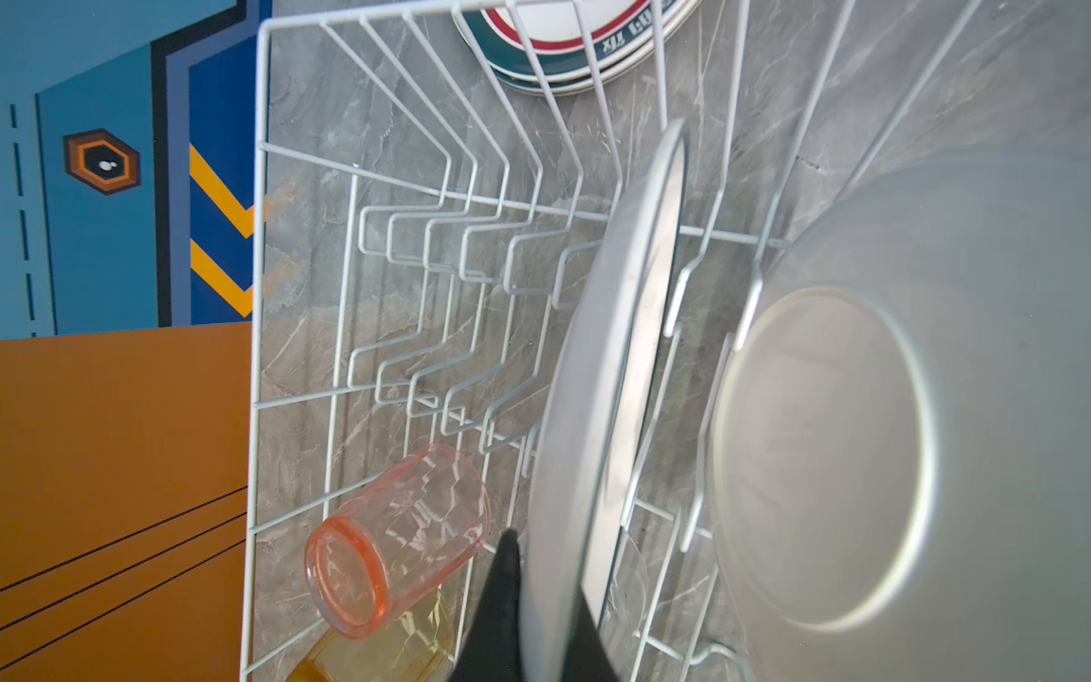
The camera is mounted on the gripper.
Query: Pick the plate located at [596, 406] as your reference: is the pink tumbler to the left or to the right in the frame?
Result: left
Query: quick one: in the image, would the pink tumbler go down or up to get to the plate located at [596, 406]?
Result: up
Query: The plate located at [596, 406] stays put; to reach it, must the pink tumbler move farther from the camera or closer to it?
Result: closer
Query: Is the pink tumbler too wide for the fingers, given they open to 5 cm? Reply YES or NO.
Result: YES
